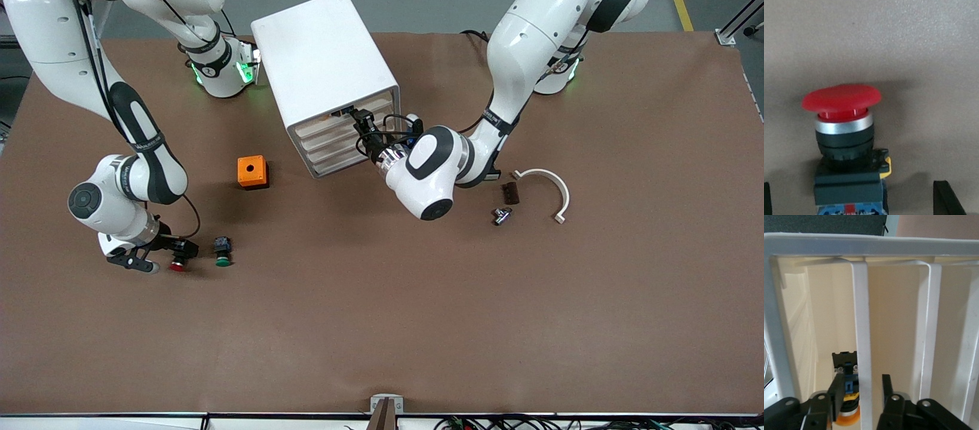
Prompt: distance from camera to the cap @ (841, 99)? Round it.
Response: Depth: 14 centimeters.

Prompt: distance from camera to the spot at pixel (778, 73)? Round it.
Response: Depth: 16 centimeters.

Prompt: distance from camera to the spot at pixel (864, 181)? Round it.
Response: Depth: 15 centimeters.

Prompt: distance from camera to the spot at pixel (767, 82)? Round it.
Response: Depth: 16 centimeters.

Prompt: distance from camera to the spot at pixel (809, 29)? Round it.
Response: Depth: 15 centimeters.

Prompt: distance from camera to the spot at pixel (978, 61)? Round it.
Response: Depth: 15 centimeters.

